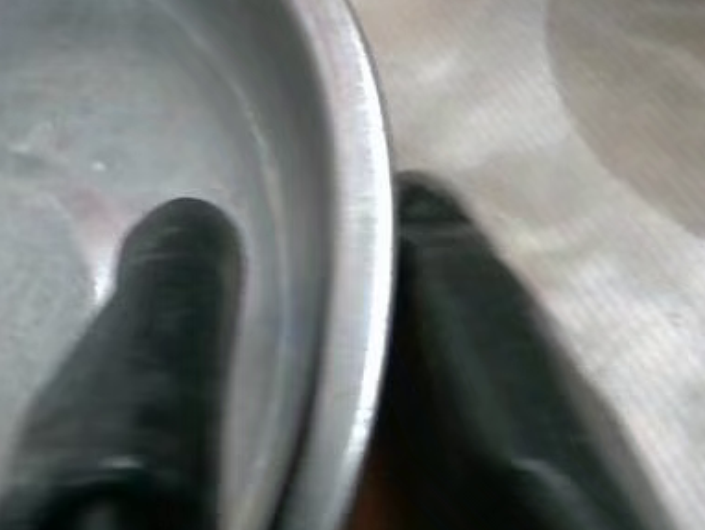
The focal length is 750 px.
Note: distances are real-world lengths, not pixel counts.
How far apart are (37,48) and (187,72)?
0.04 metres

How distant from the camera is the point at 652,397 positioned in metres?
0.09

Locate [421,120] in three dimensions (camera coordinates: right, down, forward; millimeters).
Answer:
(10, -22, 115)

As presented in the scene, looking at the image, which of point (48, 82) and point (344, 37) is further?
point (48, 82)

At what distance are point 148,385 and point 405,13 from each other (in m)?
0.09

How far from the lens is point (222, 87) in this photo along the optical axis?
12.5cm

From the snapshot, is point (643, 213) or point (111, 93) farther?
point (111, 93)

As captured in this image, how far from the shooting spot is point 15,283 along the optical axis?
12.7cm

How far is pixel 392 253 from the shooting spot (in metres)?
0.07

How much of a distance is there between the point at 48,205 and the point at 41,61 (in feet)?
0.12

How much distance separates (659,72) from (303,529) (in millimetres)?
84

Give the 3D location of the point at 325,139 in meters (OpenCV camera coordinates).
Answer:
(-0.003, -0.014, 0.082)

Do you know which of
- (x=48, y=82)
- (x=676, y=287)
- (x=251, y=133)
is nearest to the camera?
(x=676, y=287)

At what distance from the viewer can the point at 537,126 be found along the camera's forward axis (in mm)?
112

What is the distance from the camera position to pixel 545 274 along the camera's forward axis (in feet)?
0.33

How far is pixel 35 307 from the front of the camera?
0.405 ft

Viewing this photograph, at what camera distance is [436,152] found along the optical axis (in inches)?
4.40

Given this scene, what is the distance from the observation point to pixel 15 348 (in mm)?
120

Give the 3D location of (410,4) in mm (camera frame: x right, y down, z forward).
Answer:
(9, -44, 129)

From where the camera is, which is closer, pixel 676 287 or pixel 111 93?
pixel 676 287

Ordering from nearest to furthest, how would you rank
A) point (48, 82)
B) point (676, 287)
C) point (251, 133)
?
point (676, 287), point (251, 133), point (48, 82)

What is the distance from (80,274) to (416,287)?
0.08 metres

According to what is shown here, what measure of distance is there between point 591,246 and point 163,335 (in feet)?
0.20
